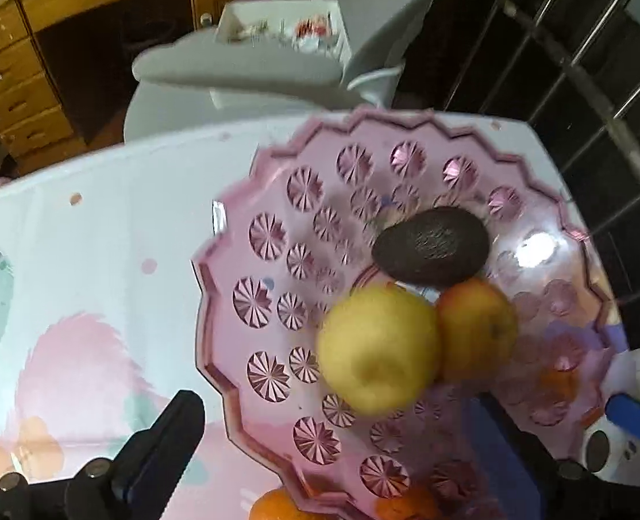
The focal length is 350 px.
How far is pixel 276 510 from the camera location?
0.520 feet

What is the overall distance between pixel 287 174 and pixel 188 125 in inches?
17.29

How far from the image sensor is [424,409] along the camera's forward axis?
21.0 centimetres

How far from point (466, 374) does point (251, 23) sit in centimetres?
81.8

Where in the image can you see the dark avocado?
(430, 243)

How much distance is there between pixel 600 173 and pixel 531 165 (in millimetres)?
186

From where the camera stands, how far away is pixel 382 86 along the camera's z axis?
464 millimetres

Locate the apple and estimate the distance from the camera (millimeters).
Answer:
[477,326], 185 millimeters

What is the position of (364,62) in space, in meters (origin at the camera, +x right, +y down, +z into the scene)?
(0.058, -0.274, 0.430)

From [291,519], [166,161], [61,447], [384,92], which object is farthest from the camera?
[384,92]

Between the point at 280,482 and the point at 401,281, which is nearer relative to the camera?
the point at 280,482

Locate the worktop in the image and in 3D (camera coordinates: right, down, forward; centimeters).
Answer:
(102,254), at (-17.3, -0.9, 24.4)

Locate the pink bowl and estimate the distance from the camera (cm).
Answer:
(241, 267), 19.5 cm

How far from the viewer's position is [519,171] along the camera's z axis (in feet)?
0.782

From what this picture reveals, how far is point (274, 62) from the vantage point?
1.115ft

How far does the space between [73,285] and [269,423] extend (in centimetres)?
19.7

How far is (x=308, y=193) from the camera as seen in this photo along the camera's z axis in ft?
0.765

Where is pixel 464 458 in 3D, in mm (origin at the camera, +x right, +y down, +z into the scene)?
(87, 117, 175)

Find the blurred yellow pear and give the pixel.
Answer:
[379, 346]

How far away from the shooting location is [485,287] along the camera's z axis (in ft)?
0.646

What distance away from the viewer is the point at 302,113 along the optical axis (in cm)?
57.9

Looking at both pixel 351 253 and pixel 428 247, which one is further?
pixel 351 253
